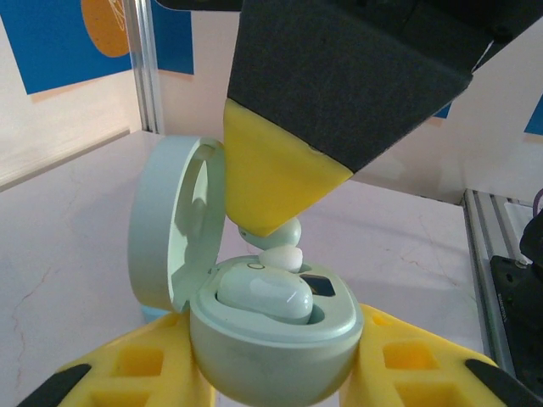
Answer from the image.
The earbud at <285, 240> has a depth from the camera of 10.1 cm.
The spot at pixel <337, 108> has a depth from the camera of 7.5 cm.
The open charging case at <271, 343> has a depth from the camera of 5.9 cm.
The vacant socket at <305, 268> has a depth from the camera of 10.1 cm.
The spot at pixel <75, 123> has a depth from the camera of 65.5 cm.
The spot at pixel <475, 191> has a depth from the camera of 64.0 cm.
